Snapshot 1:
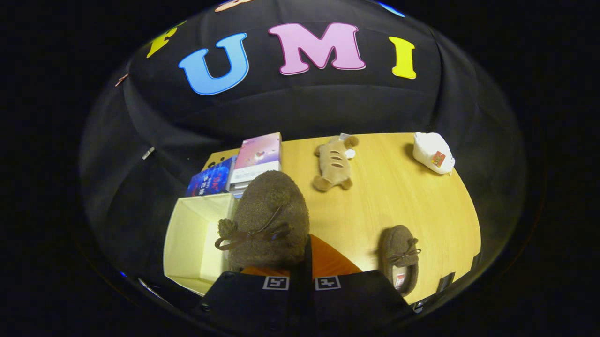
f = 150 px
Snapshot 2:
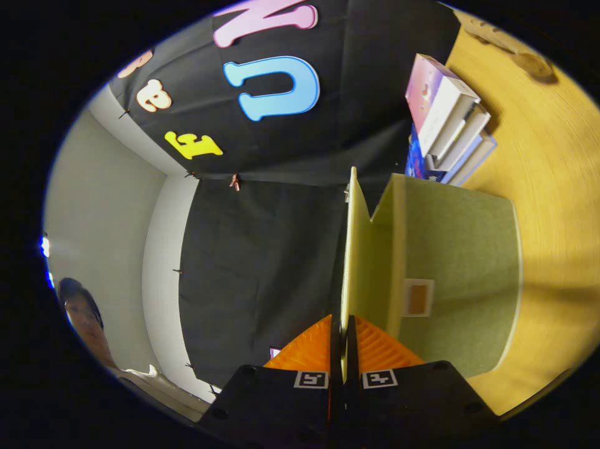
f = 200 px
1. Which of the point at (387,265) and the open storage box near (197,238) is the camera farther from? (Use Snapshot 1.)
open storage box near (197,238)
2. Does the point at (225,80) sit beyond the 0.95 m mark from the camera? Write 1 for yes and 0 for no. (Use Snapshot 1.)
0
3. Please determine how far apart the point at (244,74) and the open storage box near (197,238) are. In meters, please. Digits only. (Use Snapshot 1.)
0.694
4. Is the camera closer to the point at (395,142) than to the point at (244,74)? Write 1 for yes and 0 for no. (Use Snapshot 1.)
0
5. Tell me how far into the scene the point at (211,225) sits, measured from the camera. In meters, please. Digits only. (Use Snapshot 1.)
0.408
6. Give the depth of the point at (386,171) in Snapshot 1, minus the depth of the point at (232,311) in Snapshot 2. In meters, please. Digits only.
-0.627
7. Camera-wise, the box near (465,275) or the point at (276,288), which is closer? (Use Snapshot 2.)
box near (465,275)
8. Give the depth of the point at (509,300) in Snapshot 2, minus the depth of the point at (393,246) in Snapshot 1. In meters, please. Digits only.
-0.154
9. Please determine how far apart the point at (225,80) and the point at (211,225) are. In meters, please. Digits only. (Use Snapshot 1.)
0.639
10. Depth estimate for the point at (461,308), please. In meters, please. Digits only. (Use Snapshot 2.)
0.123
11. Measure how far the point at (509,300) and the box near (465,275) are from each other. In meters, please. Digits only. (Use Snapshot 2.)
0.076
